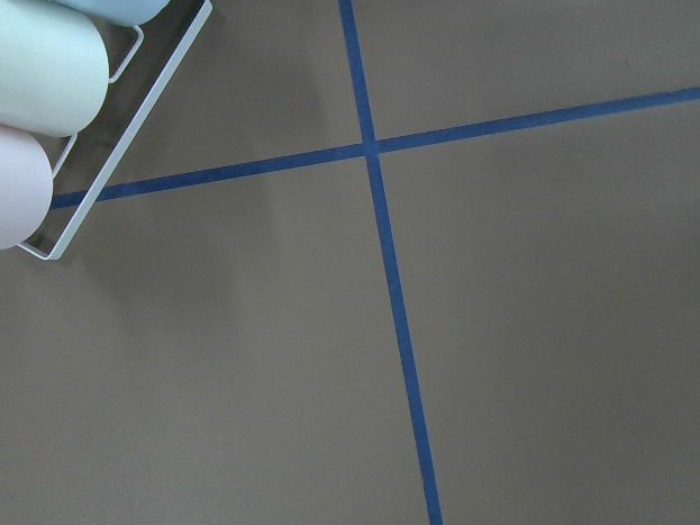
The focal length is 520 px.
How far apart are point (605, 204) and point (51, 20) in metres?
0.386

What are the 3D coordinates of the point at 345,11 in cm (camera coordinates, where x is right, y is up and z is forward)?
(-0.3, 19.2, 40.0)

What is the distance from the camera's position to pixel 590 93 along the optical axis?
40.2cm

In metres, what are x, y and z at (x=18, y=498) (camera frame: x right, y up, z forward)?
(-0.251, -0.179, 0.392)

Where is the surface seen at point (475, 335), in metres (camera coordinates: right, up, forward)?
(0.096, -0.056, 0.398)

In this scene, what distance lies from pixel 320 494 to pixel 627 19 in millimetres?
434

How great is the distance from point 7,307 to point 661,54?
0.537m

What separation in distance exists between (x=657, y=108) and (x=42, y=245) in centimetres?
48.2

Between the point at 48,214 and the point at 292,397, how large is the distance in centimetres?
23.1

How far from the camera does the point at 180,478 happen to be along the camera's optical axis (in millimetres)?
394

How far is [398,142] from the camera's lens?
40.0 centimetres

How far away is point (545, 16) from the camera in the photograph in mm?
402

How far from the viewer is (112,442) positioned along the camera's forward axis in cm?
39.3

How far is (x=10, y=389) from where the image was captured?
0.393m

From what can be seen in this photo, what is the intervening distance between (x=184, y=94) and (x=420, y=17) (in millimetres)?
190

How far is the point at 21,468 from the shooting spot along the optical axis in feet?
1.287

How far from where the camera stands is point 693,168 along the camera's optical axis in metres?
0.402

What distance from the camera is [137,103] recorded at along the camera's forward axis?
1.297 ft
